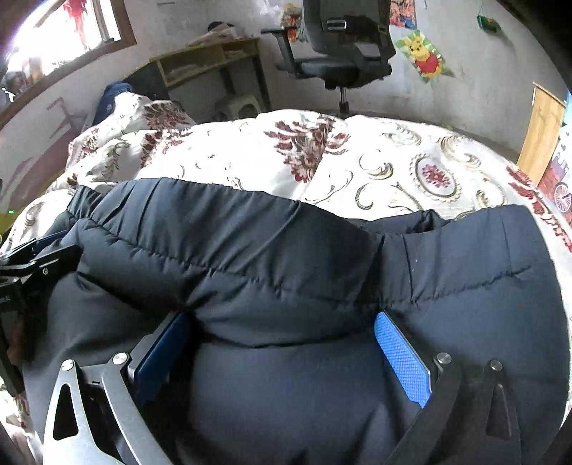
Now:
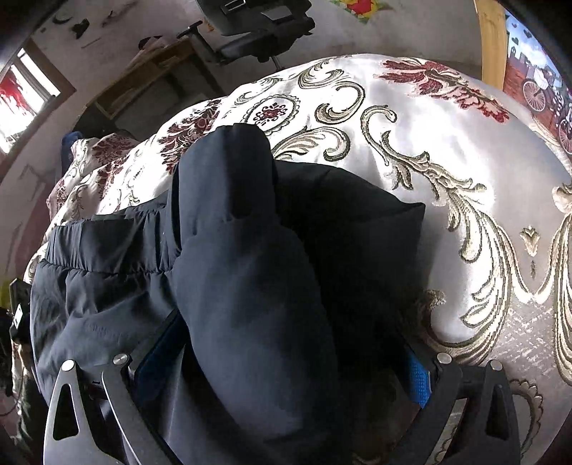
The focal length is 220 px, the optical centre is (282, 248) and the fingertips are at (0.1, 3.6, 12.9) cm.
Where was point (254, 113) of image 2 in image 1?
[420, 167]
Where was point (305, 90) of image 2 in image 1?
[452, 164]
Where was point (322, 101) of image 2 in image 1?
[477, 187]
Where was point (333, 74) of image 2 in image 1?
[473, 160]
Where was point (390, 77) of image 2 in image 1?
[514, 187]
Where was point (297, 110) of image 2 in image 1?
[459, 185]
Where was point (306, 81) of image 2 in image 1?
[449, 153]
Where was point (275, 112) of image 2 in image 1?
[440, 178]
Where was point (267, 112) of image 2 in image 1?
[432, 172]
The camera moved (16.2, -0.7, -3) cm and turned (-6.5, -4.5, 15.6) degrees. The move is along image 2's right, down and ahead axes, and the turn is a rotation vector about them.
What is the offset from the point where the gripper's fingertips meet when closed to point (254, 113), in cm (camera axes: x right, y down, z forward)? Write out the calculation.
In image 1: (420, 167)
Lens distortion: too large to triangulate
Depth by eye ≈ 20.0 cm
Right of the camera ≈ -2.9 cm
Down from the camera ≈ -14.3 cm
From the fingertips = (right, down, depth) - fingertips = (-2.9, -14.3, 20.0) - (0.1, 3.6, 12.9) = (-3.0, -17.9, 7.1) cm
Between the fingers? no
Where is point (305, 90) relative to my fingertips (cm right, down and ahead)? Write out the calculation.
In image 1: (452, 164)
Lens distortion: too large to triangulate
Depth by eye ≈ 18.8 cm
Right of the camera ≈ 2.4 cm
Down from the camera ≈ -16.7 cm
From the fingertips = (right, down, depth) - fingertips = (2.4, -16.7, 18.8) - (0.1, 3.6, 12.9) = (2.3, -20.3, 5.9) cm
Between the fingers? no
